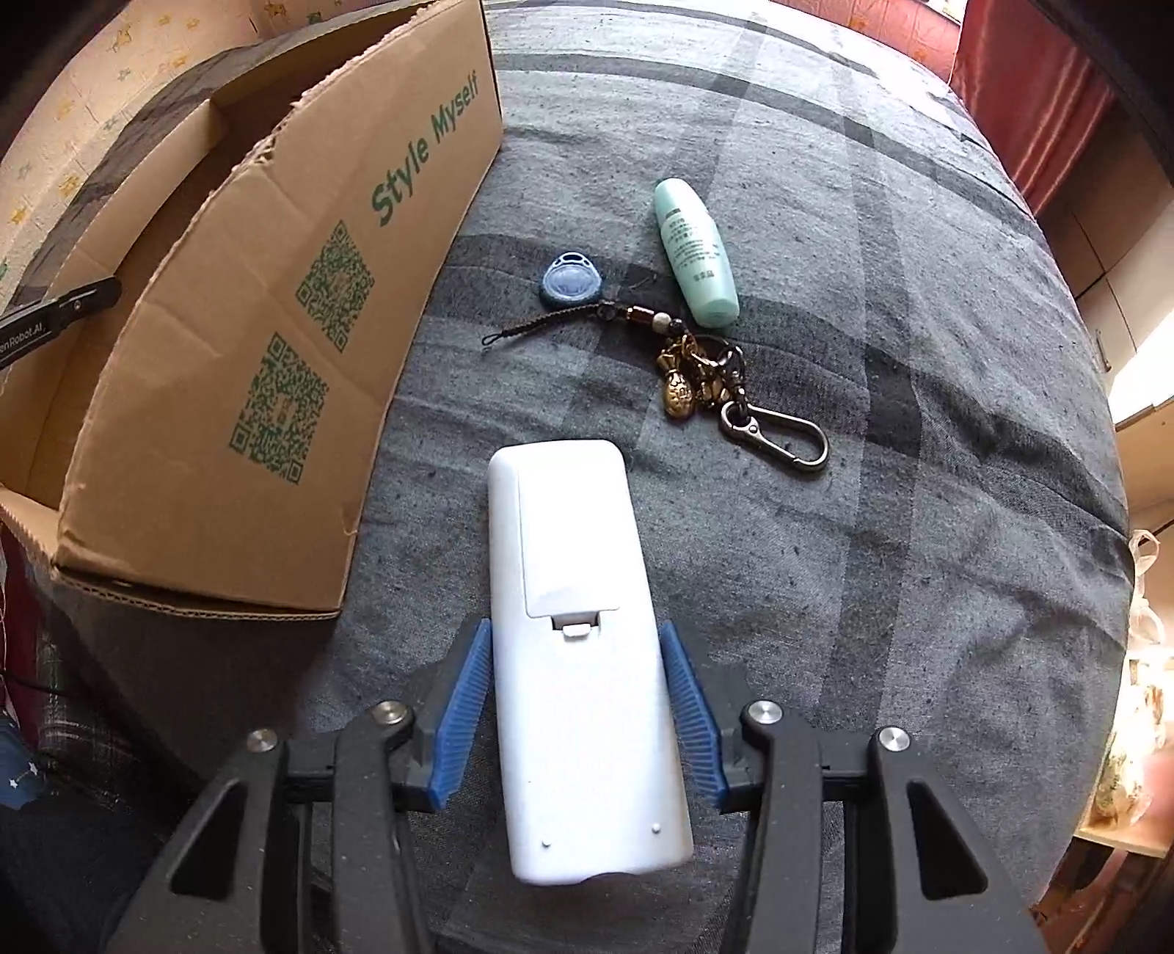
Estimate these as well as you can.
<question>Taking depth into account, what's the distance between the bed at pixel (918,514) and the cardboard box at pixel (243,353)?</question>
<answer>approx. 22.8 centimetres</answer>
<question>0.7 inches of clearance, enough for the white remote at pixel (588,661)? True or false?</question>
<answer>false</answer>
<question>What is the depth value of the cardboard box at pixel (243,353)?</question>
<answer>approx. 8.1 centimetres</answer>
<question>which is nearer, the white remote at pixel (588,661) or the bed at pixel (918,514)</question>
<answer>the white remote</answer>
